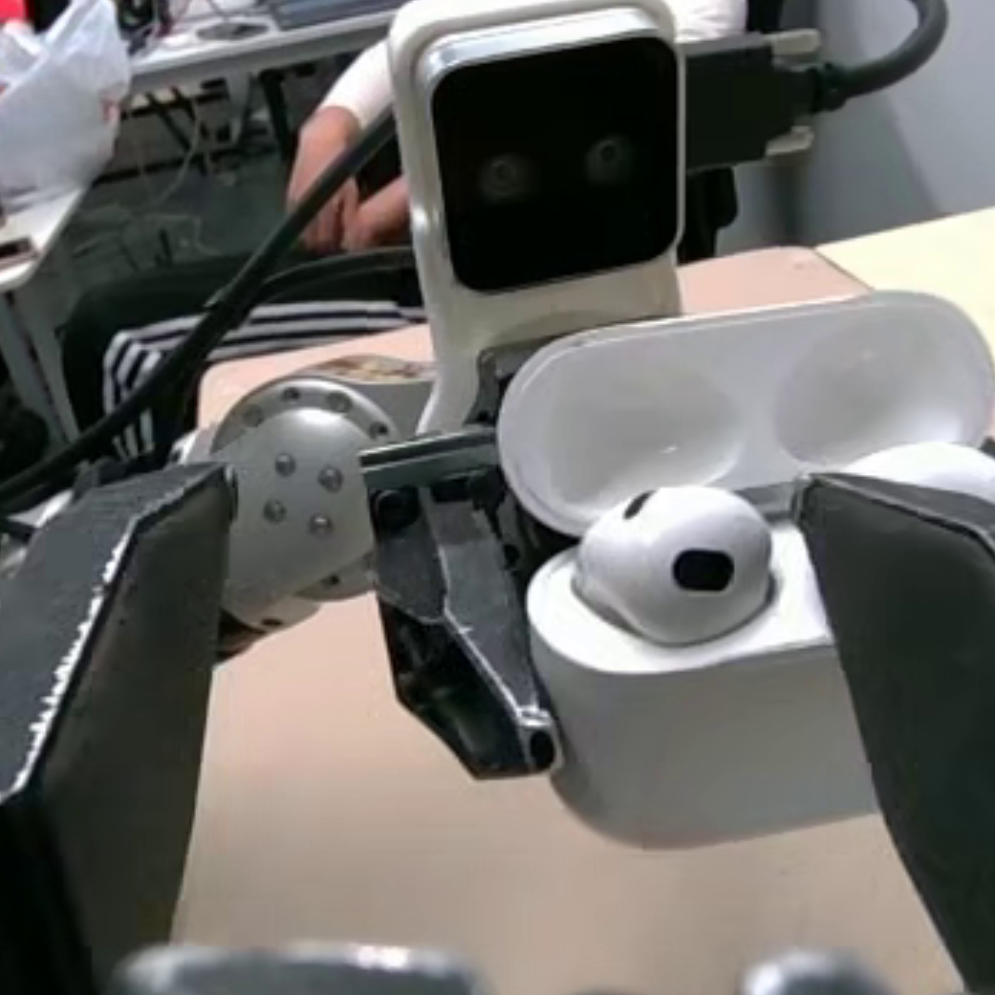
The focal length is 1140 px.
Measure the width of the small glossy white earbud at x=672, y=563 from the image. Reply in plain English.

Around 0.8 inches across.

